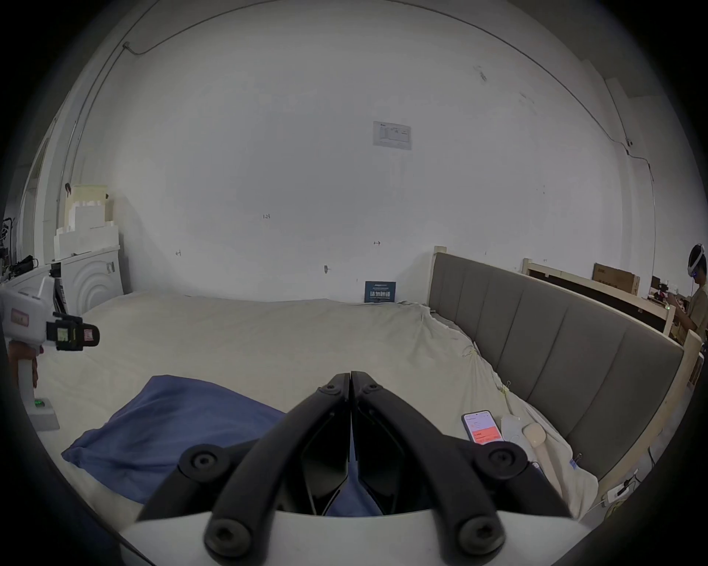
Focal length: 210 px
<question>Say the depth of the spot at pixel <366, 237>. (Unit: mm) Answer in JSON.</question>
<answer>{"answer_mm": 1107}</answer>
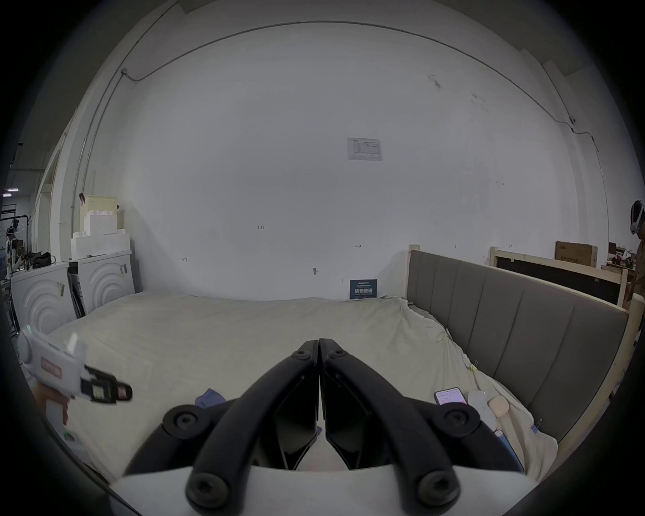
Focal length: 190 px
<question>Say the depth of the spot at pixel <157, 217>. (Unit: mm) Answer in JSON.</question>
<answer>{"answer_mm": 1143}</answer>
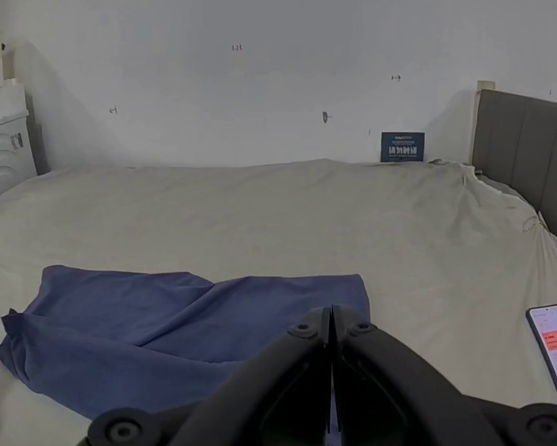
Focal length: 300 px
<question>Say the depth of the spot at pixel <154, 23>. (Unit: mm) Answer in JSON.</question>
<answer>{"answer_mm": 995}</answer>
